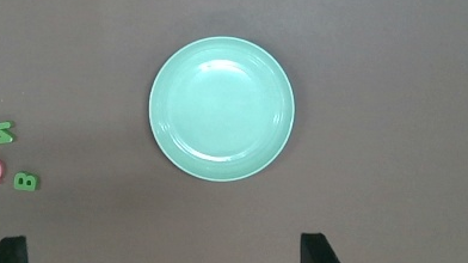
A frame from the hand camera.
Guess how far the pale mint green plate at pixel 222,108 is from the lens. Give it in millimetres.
649 mm.
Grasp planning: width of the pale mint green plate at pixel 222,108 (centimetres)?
19.7 cm.
